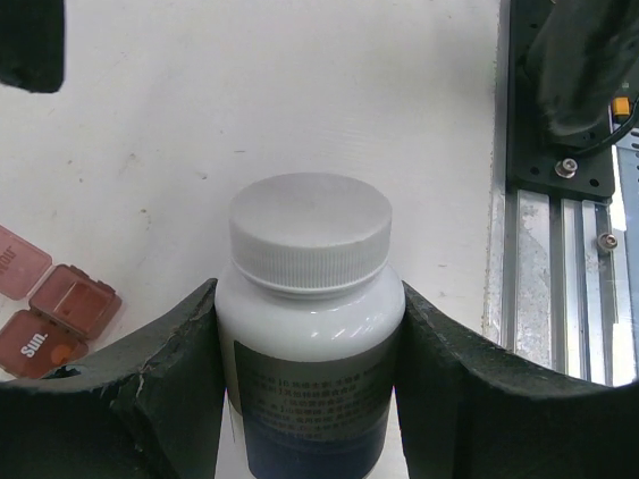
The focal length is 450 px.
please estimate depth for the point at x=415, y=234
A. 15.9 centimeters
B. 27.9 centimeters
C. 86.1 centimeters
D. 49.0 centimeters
B
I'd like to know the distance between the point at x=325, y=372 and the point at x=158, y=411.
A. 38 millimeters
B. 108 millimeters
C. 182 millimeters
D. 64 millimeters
A
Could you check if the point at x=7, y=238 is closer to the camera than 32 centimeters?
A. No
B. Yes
B
